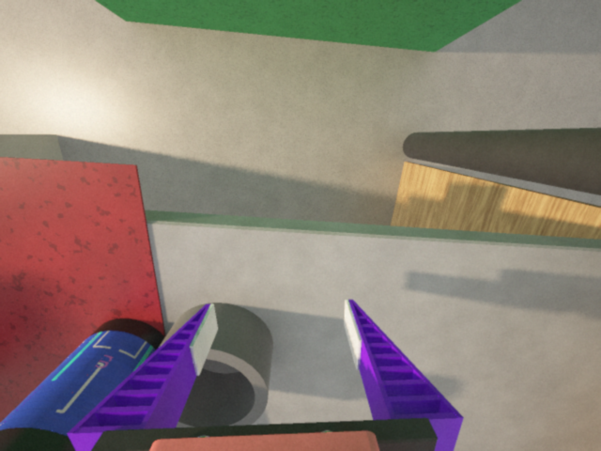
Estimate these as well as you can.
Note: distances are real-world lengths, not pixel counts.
How long would a straight line from pixel (500,278) to pixel (413,312) be? 7.8 centimeters.
How long would a straight line from pixel (455,102) to the bottle @ (78,386) be? 108.3 centimeters.
How long would a straight line from pixel (531,18) to pixel (182,104) be? 113.7 centimeters.
How long would a straight line from pixel (22,2) to pixel (330,126) be? 97.7 centimeters.
